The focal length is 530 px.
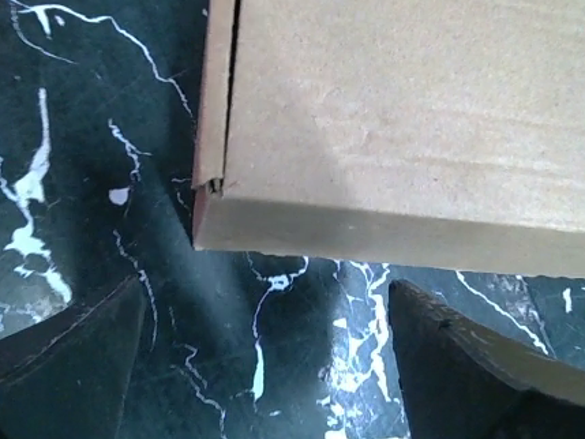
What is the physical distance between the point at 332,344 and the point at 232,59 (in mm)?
102

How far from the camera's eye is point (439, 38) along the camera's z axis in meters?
0.13

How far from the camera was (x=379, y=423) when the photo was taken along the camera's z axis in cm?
18.4

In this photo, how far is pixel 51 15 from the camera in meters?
0.16

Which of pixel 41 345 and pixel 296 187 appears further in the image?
pixel 296 187

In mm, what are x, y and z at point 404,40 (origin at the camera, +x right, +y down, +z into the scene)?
(26, -42, 127)

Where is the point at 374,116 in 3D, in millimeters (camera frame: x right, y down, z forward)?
(19, -24, 125)

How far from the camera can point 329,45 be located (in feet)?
0.40

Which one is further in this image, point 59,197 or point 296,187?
point 59,197

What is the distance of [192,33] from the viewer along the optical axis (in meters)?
0.17

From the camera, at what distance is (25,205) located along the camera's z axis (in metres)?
0.16

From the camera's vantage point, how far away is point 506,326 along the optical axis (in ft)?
0.64

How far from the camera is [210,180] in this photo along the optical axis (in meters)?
0.12

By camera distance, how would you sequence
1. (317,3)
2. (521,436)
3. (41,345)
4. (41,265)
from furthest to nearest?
(41,265)
(317,3)
(41,345)
(521,436)

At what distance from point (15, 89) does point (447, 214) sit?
129 millimetres

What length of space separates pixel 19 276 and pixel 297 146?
97 millimetres

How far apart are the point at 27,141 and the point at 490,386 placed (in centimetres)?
14.2

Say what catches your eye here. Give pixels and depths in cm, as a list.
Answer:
- box (445, 68): 12.9 cm
